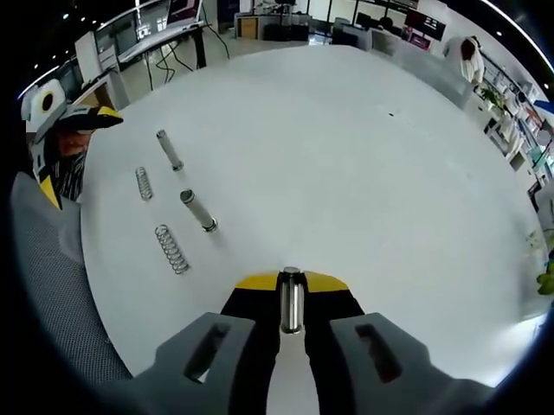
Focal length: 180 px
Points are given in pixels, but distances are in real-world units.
Straight-line distance, point <181, 229> to point <360, 181>: twenty-two centimetres.
As for point <157, 143> and point <181, 229>, the farther away is point <157, 143>.
Between point <360, 181> and point <343, 61>, the one that lies farther from the camera is point <343, 61>.
The camera sees point <262, 213> at a depth of nineteen centimetres.
